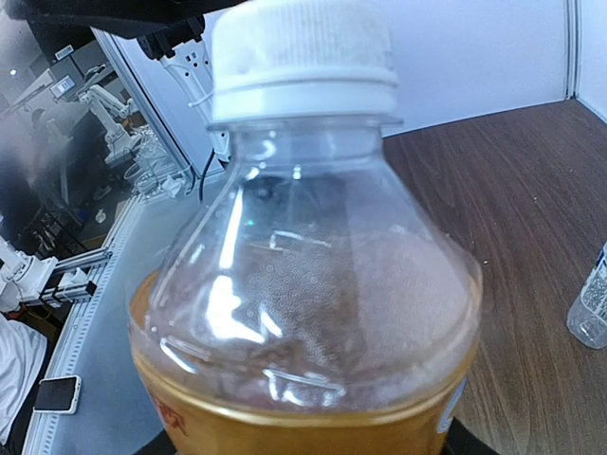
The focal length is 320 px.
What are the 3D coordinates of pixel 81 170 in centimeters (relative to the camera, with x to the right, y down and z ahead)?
(-256.4, -62.6, 298.0)

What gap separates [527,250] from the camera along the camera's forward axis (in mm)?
366

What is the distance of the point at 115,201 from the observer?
2919mm

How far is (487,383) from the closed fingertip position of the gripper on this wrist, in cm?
29.1

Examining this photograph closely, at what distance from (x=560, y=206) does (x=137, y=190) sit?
1066 mm

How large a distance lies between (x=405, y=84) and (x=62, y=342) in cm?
96.2

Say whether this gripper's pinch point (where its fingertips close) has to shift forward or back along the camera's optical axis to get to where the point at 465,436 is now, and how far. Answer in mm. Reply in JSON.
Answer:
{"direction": "back", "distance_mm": 35}

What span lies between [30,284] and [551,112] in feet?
4.636

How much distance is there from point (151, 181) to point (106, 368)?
578 mm

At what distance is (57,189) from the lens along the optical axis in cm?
261.9

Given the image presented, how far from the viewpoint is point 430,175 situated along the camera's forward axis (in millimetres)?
532

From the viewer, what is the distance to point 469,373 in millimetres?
295

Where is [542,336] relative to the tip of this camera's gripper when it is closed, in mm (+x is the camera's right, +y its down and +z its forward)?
(266, 73, 193)

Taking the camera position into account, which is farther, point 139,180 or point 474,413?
point 139,180

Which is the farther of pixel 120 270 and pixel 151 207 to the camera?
pixel 151 207

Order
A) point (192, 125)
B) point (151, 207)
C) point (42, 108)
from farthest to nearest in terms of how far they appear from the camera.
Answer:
1. point (42, 108)
2. point (151, 207)
3. point (192, 125)

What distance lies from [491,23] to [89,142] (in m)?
3.939

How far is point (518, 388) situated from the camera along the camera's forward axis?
0.261m

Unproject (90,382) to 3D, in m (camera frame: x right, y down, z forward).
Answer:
(-0.403, 0.290, 0.453)

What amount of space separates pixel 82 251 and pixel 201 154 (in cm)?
242.5

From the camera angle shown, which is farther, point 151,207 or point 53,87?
point 53,87

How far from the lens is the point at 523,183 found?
1.454ft

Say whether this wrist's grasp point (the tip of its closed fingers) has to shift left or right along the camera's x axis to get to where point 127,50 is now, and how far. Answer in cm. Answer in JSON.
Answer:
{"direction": "left", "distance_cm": 40.3}

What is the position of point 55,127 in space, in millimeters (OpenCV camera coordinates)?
(-2759, -1072, 2652)

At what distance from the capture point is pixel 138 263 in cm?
64.9

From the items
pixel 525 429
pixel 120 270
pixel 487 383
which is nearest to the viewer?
pixel 525 429

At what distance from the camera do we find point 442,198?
0.485 m
